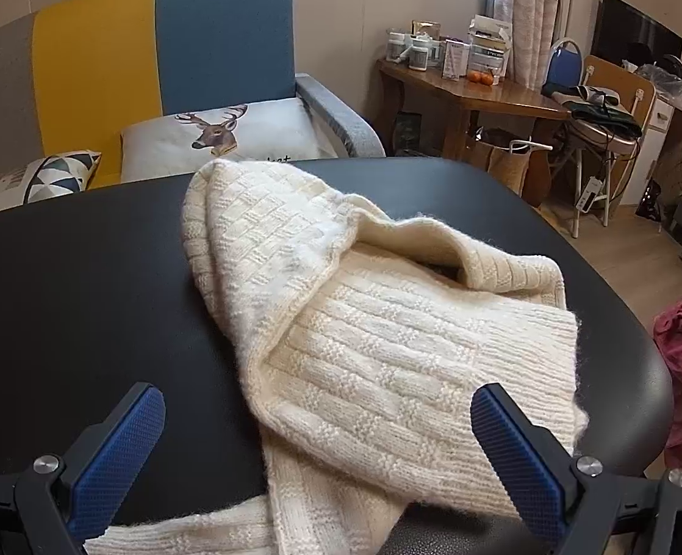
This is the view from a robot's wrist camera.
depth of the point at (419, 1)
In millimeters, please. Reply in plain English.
In this image, the depth of the point at (419, 1) is roughly 1110mm.

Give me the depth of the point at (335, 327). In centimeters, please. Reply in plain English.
The point at (335, 327) appears at a camera distance of 23.4cm.

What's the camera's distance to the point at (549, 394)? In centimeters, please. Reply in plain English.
The point at (549, 394) has a depth from the camera of 18.5cm.

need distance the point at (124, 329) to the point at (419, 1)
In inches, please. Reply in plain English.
The 3D distance between the point at (124, 329) and the point at (419, 1) comes to 56.8in.

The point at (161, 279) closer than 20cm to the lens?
No.

